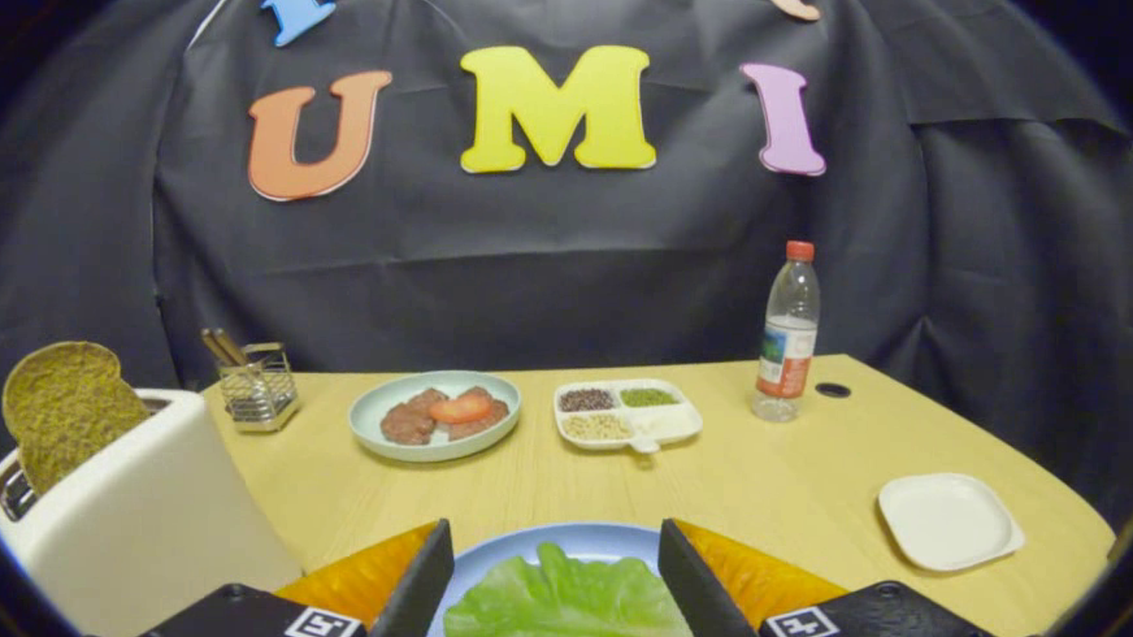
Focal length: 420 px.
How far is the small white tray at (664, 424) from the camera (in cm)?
47.5
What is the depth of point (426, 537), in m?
0.12
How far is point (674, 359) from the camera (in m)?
0.81
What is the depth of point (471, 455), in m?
0.40
